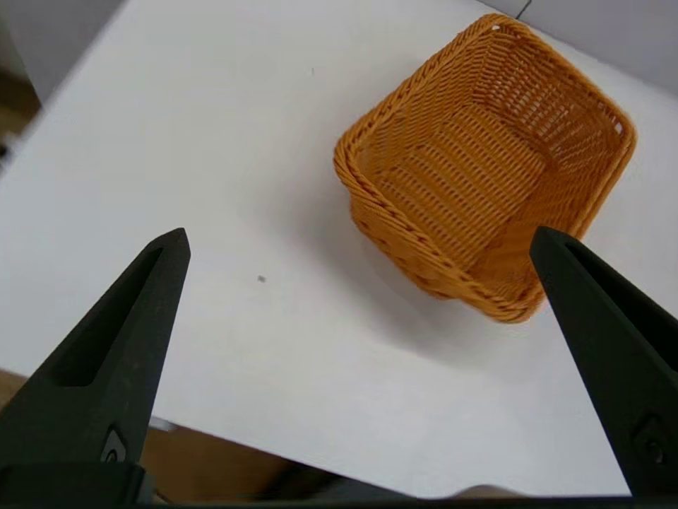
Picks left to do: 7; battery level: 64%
**What's farther from the viewpoint: the point at (606, 306) or the orange basket at (482, 162)?**
orange basket at (482, 162)

**Where along the depth axis is the point at (58, 411), counting from the camera, in mm? Number only.**
67

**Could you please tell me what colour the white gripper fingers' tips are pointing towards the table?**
The fingers are black, not white.

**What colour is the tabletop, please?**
The tabletop is white.

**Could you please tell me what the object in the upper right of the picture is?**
It is a woven basket.

**What's the spatial distance between the orange basket at (482, 162) and the point at (554, 281), in mm? Number only.**
402

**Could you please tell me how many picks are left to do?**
7 picks

